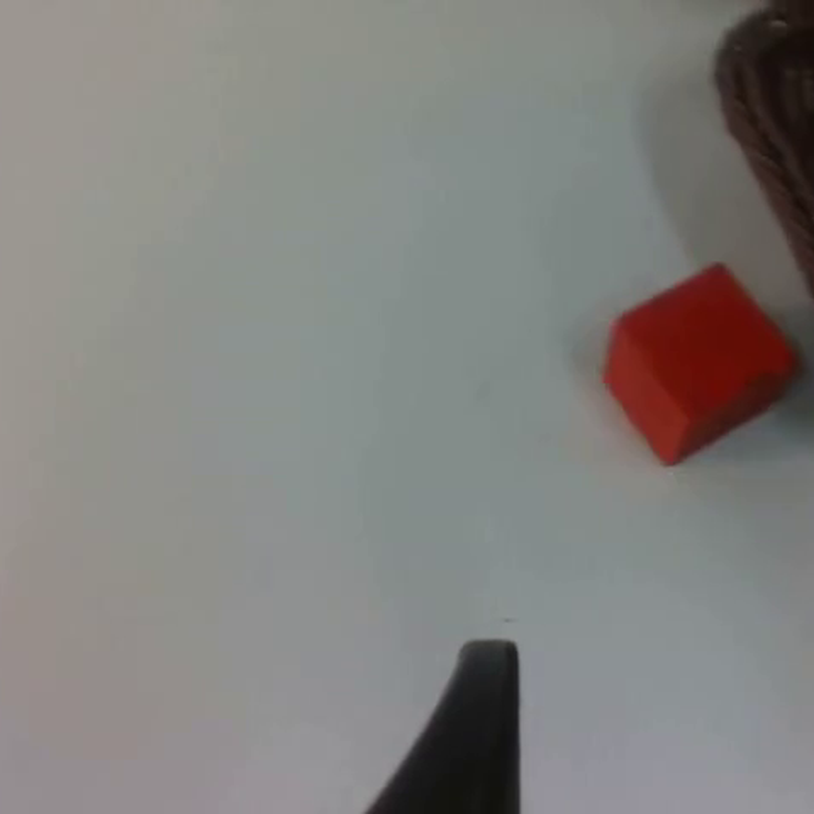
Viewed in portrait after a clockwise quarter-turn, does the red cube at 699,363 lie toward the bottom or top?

bottom

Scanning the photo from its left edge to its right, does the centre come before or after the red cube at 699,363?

before

